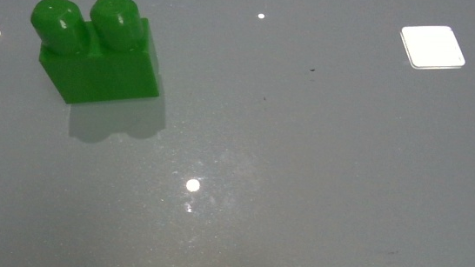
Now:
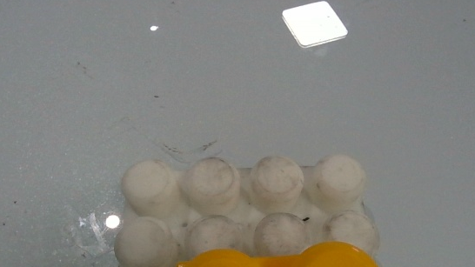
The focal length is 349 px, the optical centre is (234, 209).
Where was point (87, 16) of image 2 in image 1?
out of view
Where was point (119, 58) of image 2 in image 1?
out of view
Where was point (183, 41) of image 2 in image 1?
out of view
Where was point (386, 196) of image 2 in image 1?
out of view
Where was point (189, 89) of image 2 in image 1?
out of view
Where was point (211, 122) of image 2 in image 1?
out of view
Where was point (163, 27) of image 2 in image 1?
out of view
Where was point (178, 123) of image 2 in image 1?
out of view
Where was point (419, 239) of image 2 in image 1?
out of view
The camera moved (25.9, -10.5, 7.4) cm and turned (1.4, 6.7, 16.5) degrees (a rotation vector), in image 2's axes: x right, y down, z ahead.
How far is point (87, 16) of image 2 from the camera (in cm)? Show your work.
Match in image 1: out of view, so can't triangulate
Depth by eye: about 25.8 cm
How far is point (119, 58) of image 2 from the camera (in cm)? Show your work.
Match in image 1: out of view, so can't triangulate
Depth by eye: about 23.9 cm
